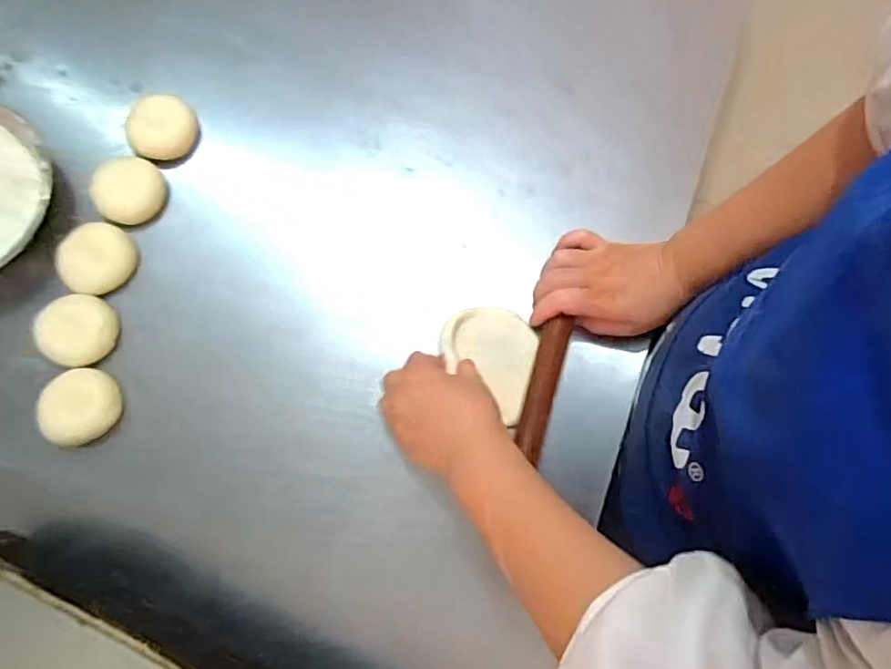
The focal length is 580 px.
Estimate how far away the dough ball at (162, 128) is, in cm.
58.8
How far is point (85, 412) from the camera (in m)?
0.53
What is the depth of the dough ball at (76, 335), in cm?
55.4
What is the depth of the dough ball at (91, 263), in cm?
56.3
